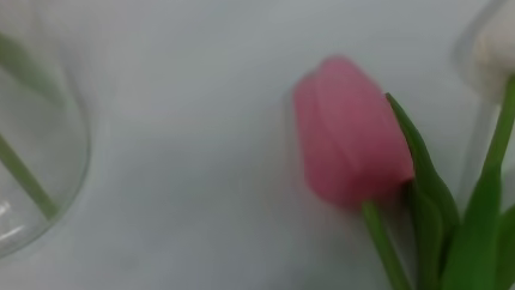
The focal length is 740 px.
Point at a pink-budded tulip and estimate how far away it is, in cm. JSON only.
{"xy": [356, 156], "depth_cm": 23.1}
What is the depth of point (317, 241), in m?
0.249
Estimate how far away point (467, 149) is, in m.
0.259
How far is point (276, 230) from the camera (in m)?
0.250
